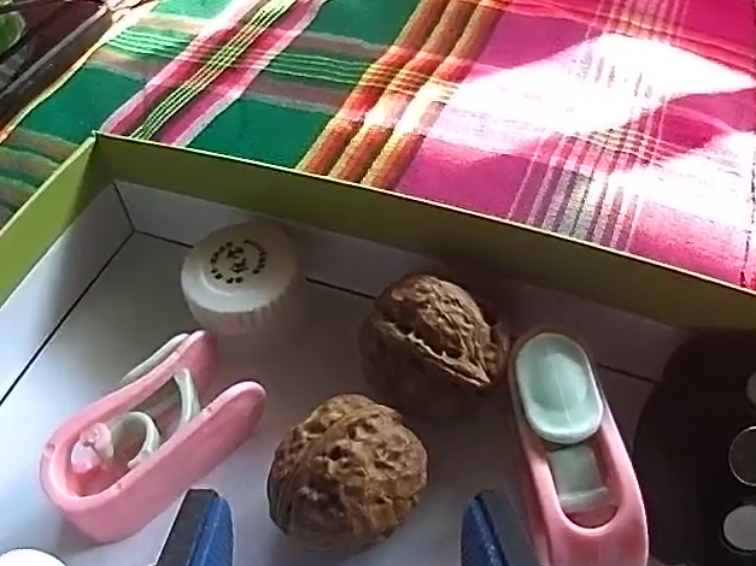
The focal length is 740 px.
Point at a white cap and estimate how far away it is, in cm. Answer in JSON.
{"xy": [240, 275], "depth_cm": 16.0}
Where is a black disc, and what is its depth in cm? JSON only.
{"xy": [737, 443], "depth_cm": 11.8}
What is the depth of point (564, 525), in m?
0.117
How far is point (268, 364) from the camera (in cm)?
16.7
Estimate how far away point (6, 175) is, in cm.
22.7
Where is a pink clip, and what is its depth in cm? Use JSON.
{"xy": [589, 514], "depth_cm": 11.9}
